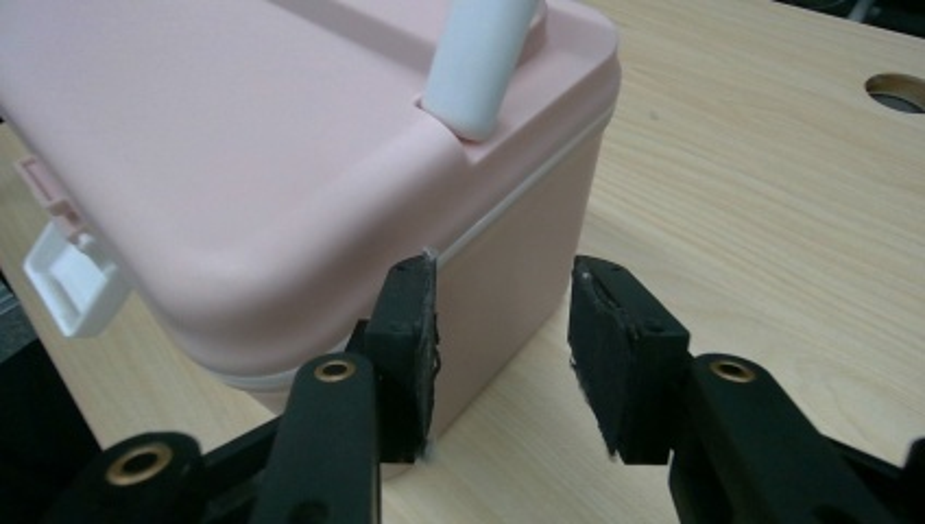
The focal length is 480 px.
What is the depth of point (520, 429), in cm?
22.6
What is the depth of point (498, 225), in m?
0.149
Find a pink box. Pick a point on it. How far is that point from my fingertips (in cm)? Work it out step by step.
Where the fingertips would meet: at (499, 289), depth ≈ 11.2 cm
Pink box: at (251, 169), depth ≈ 11.9 cm
Ahead = object depth − fingertip depth = 11.9 − 11.2 = 0.7 cm
Right of the fingertips ≈ -6.2 cm
Down from the fingertips ≈ -3.0 cm
Distance = √(ahead² + right² + down²) = √(0.7² + (-6.2)² + (-3.0)²) = 6.9 cm
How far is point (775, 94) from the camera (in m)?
0.351
